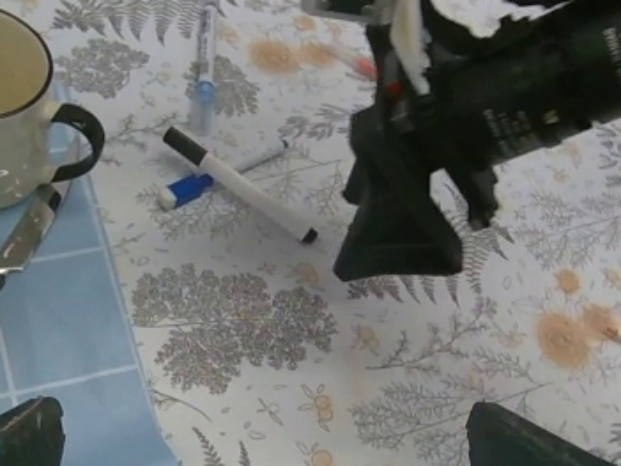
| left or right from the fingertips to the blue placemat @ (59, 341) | left |
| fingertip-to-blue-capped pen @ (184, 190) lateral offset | 5.8 cm to the left |
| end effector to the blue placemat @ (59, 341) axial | 17.0 cm |
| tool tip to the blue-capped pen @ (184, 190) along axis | 28.7 cm |
